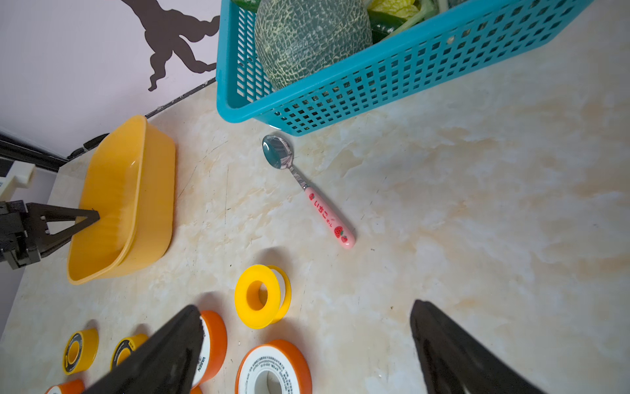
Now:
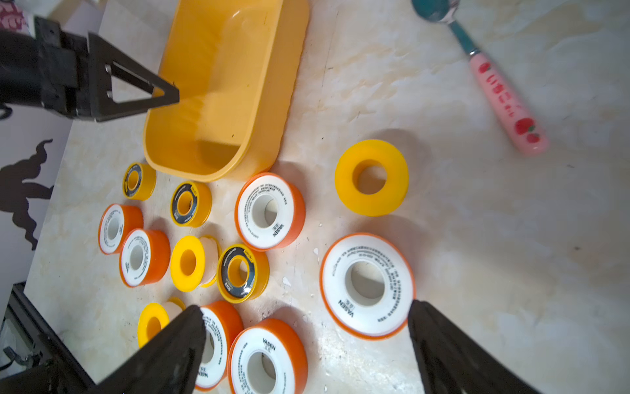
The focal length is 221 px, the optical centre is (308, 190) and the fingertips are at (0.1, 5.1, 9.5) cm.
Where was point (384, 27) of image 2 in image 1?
[257, 175]
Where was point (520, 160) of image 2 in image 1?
[347, 253]
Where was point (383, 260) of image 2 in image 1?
[277, 364]
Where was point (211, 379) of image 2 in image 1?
out of view
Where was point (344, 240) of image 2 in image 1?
[248, 356]
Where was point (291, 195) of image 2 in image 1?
[207, 327]
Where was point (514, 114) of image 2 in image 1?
[332, 225]
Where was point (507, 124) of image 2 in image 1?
[331, 231]
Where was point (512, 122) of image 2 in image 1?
[332, 230]
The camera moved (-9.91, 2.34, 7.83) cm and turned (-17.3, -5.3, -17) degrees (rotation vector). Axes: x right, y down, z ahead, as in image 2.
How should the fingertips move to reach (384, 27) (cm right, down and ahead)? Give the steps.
In image 1: (257, 175)
Lens distortion: small
Without the rotation = (257, 175) rotated by (17.3, 5.3, 17) degrees = (292, 94)
Disparity in x = 292 - 384 = -92 px
Pixels from centre = 292 - 308 = -16 px
Depth = (focal length · move right - pixels from centre · move ahead) / disparity = (221 · (-9.91) - (-16) · 7.83) / (-92) = (-2190.11 - (-125.28)) / (-92) = -2064.83 / (-92) = 22.4 cm
Right of the camera ≈ 7.8 cm
Down from the camera ≈ -15.5 cm
From the fingertips = (right, down, depth) - fingertips = (7.8, -15.5, 22.4) - (0.1, 5.1, 9.5) = (7.7, -20.6, 12.9) cm
Between the fingers? no
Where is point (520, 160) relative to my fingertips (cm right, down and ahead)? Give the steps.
In image 1: (347, 253)
Lens distortion: small
Without the rotation = (347, 253) rotated by (17.3, 5.3, 17) degrees = (356, 197)
Disparity in x = 356 - 520 = -164 px
Pixels from centre = 356 - 308 = 48 px
Depth = (focal length · move right - pixels from centre · move ahead) / disparity = (221 · (-9.91) - 48 · 7.83) / (-164) = (-2190.11 - 375.84) / (-164) = -2565.95 / (-164) = 15.6 cm
Right of the camera = (x - centre x) · depth / focal length = (520 - 308) · 15.6 / 221 = 15.0 cm
Down from the camera = (y - centre y) · depth / focal length = (160 - 190) · 15.6 / 221 = -2.1 cm
From the fingertips = (right, down, depth) - fingertips = (15.0, -2.1, 15.6) - (0.1, 5.1, 9.5) = (14.9, -7.2, 6.1) cm
Between the fingers? no
